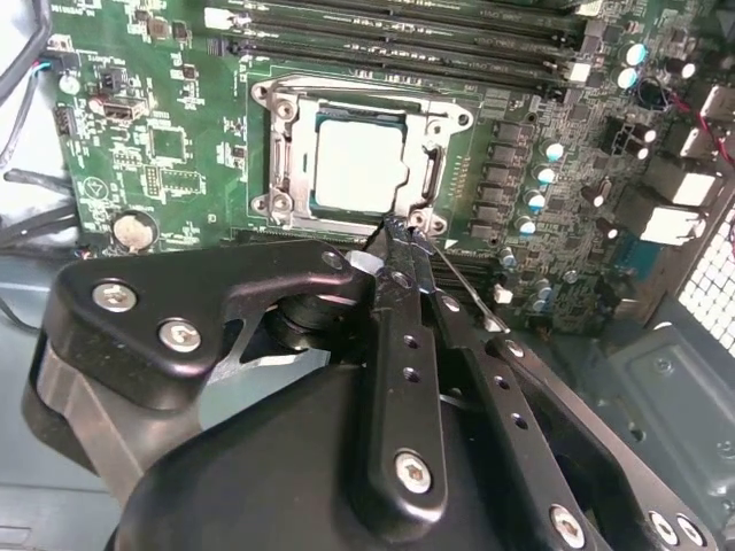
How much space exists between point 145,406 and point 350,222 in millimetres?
181

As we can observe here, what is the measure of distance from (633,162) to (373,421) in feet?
0.71

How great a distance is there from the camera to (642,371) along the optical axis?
211 mm

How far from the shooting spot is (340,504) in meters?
0.06

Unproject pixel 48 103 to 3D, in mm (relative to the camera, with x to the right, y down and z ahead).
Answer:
(-157, -84, 223)

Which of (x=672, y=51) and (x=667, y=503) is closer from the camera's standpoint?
(x=667, y=503)

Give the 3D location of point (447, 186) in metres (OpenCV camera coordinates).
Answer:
(0.041, -0.044, 0.231)

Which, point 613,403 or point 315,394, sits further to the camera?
point 613,403

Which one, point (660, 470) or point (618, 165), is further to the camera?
point (618, 165)

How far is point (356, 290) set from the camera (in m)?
0.11

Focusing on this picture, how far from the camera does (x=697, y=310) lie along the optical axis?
0.21 m

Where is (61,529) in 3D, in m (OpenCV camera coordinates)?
(-0.099, 0.084, 0.147)

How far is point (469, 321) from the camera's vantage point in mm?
118

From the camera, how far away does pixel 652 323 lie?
0.770ft

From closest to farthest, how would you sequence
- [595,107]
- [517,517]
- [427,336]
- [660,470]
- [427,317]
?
1. [517,517]
2. [427,336]
3. [427,317]
4. [660,470]
5. [595,107]

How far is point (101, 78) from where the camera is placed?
0.20 meters

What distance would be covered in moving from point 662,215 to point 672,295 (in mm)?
44

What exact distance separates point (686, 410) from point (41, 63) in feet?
0.99

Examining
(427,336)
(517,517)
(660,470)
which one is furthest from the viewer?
(660,470)

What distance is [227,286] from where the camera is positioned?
0.278 feet

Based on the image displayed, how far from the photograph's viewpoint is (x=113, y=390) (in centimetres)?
6.7

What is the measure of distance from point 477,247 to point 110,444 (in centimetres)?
21.3

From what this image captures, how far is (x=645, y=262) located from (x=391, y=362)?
0.22m
